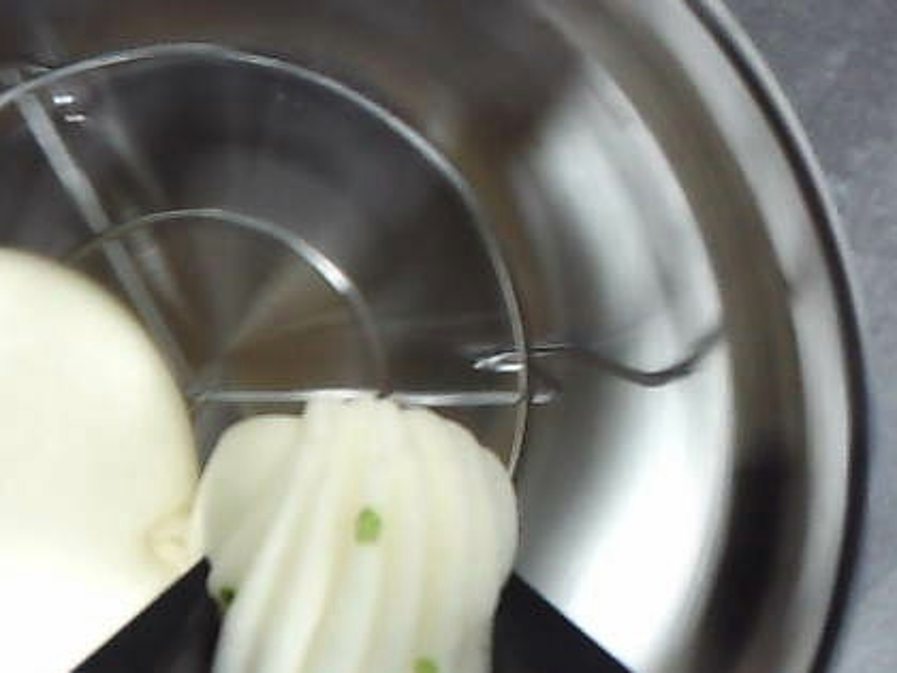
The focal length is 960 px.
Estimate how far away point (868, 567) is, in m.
0.260
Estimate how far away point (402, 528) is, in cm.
10.6
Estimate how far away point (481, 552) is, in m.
0.108
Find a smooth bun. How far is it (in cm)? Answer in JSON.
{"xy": [3, 486], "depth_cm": 17.1}
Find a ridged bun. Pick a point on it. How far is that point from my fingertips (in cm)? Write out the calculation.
Where the fingertips would meet: pixel (349, 587), depth ≈ 12.3 cm
Ridged bun: pixel (357, 650), depth ≈ 9.9 cm
Forward = object depth - fingertip depth = 9.9 - 12.3 = -2.4 cm
Right of the fingertips ≈ 0.1 cm
Down from the fingertips ≈ 0.1 cm
Straight-line distance = √(forward² + right² + down²) = √((-2.4)² + 0.1² + 0.1²) = 2.4 cm
